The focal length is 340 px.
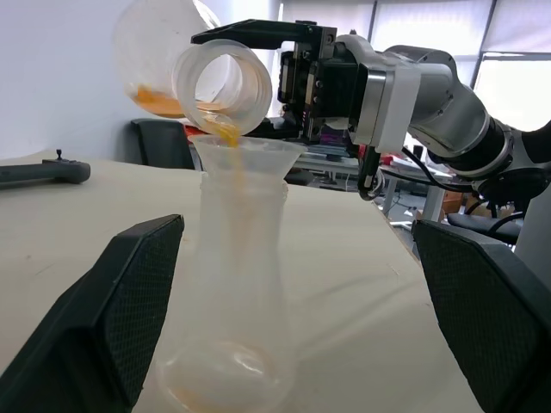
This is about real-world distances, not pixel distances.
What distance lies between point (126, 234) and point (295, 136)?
0.169 m

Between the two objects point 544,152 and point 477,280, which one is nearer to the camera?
point 477,280

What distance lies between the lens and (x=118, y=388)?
6.4 cm

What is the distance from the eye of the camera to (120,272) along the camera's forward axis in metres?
0.064

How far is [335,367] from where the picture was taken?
8.52 inches

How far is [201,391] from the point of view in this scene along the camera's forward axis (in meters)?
0.184

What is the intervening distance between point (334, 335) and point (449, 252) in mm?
190

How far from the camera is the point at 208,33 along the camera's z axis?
0.614ft

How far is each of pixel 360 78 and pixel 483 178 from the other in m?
0.201

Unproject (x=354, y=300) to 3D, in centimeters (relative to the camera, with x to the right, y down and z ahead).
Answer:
(7.2, 8.4, 30.6)

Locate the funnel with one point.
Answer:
(248,159)

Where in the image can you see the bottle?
[230,317]

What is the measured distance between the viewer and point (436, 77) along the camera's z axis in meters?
0.242

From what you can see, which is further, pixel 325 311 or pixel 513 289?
pixel 325 311

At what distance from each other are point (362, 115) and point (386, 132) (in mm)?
18

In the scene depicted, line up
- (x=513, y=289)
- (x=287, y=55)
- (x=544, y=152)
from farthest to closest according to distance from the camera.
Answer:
(x=544, y=152)
(x=287, y=55)
(x=513, y=289)

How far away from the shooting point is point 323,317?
0.898ft

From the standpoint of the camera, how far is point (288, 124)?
9.02 inches

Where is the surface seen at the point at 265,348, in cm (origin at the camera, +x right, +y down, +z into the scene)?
(-0.6, 9.3, 22.5)
